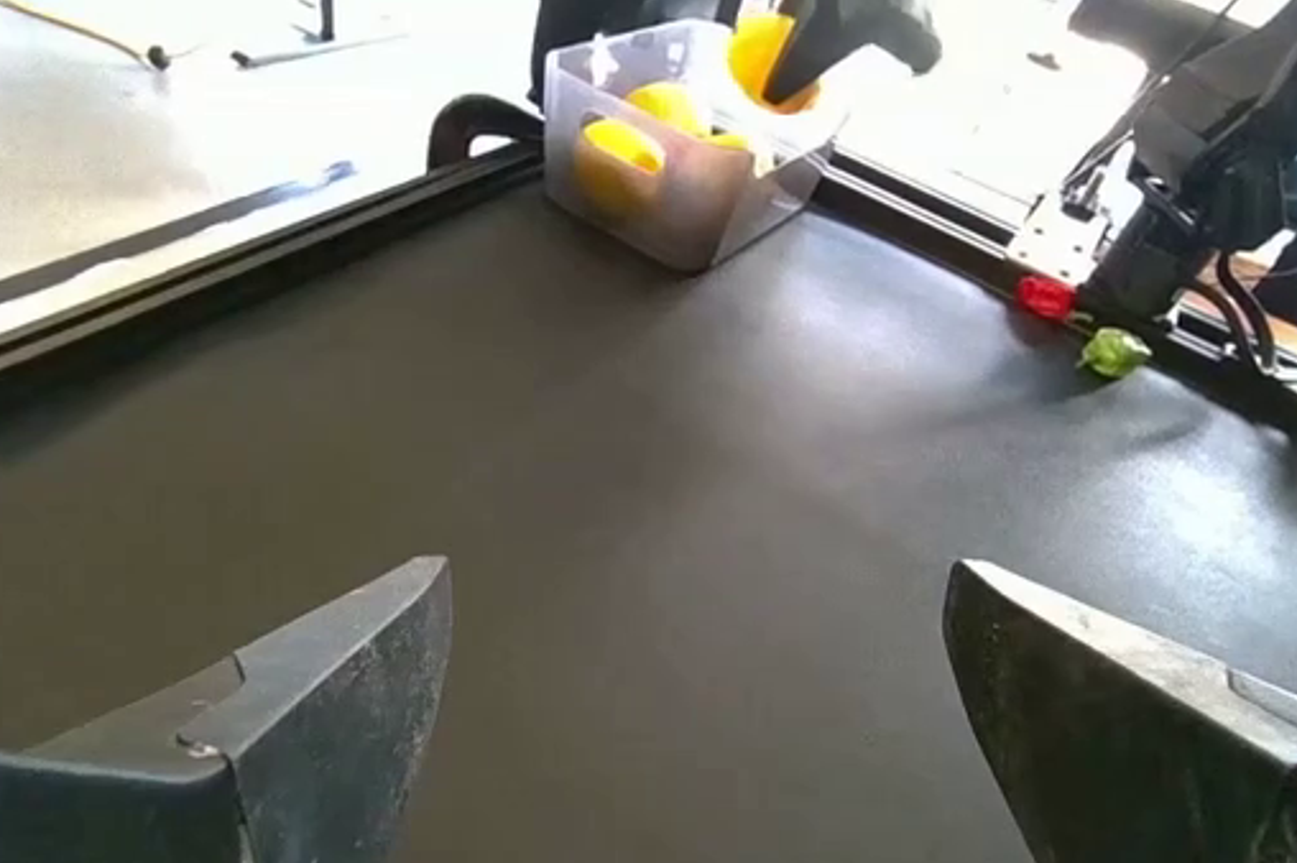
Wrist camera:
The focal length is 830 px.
Q1. Can you estimate how wide the lemon at x=619, y=154 actually is? Tell me briefly.
A1. 5.8 cm or so.

